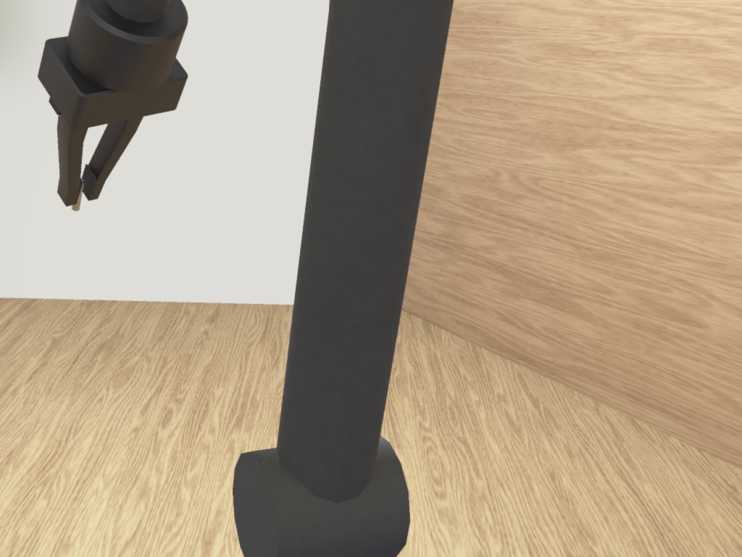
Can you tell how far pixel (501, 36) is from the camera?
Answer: Around 4.18 metres.
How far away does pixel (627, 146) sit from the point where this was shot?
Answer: Somewhere near 3.62 metres.
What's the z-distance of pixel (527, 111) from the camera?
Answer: About 4.07 metres from the camera.
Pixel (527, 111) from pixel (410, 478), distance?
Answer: Somewhere around 1.60 metres.
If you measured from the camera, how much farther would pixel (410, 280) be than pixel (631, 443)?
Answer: My estimate is 1.44 metres.
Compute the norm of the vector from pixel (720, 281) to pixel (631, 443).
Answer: I'd say 0.60 metres.
